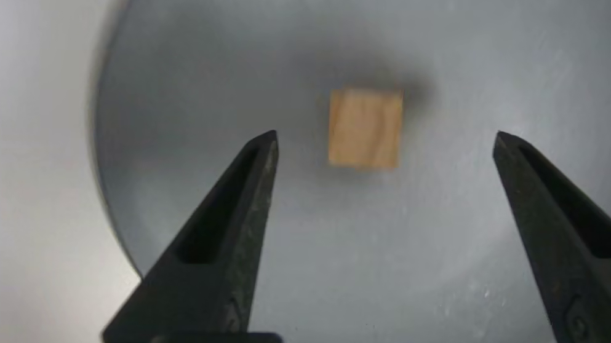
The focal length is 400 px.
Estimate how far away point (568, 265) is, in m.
0.084
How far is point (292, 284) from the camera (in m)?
0.208
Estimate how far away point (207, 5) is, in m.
0.167
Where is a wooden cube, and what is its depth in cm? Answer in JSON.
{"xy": [366, 128], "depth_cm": 15.9}
